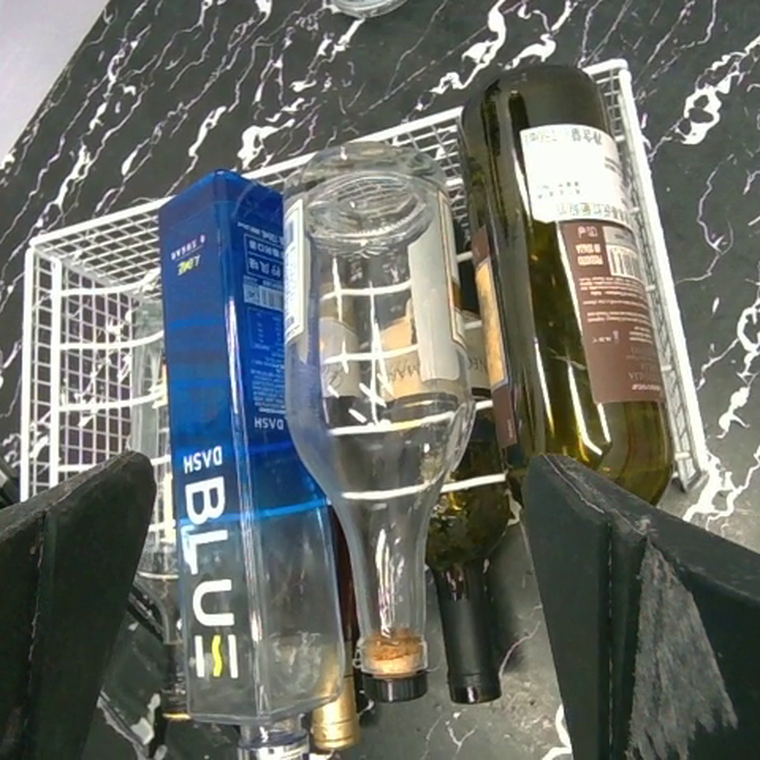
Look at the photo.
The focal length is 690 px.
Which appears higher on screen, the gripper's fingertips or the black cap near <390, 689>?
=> the gripper's fingertips
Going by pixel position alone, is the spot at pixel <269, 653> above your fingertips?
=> no
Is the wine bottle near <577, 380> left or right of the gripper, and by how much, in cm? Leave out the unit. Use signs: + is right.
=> 9.2
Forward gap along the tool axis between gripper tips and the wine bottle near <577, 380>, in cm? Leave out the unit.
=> 9.8
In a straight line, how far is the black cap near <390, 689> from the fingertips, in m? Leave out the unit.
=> 0.183
